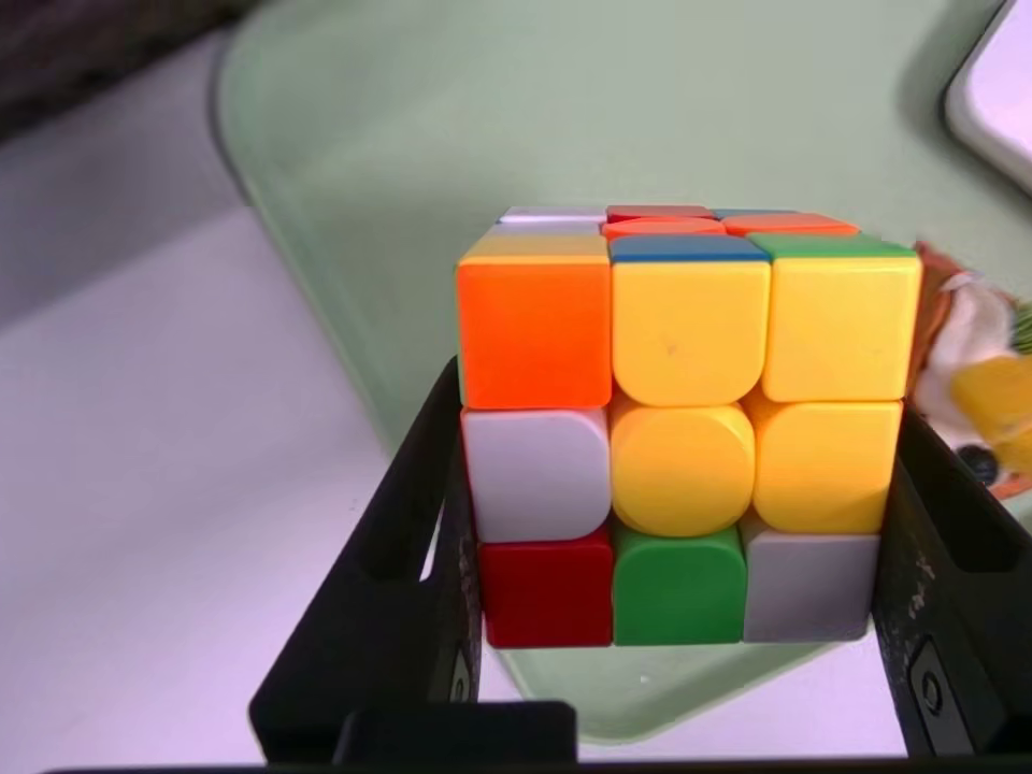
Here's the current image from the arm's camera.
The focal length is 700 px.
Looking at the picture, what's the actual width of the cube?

21 millimetres

